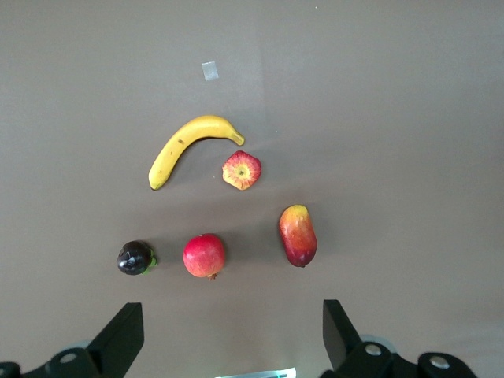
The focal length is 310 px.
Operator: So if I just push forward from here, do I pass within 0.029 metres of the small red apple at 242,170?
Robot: no
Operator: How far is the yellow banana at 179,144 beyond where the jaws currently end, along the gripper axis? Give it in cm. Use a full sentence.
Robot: In the pointing direction, the distance still to close between the jaws and the yellow banana at 179,144 is 37.5 centimetres.
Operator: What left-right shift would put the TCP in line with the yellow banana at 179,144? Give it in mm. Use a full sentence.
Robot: Lining my fingers up with the yellow banana at 179,144 takes a sideways move of 121 millimetres left.
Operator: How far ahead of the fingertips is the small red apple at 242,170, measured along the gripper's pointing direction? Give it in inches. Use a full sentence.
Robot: The forward offset of the small red apple at 242,170 from the gripper's fingertips along the approach axis is 14.3 inches.
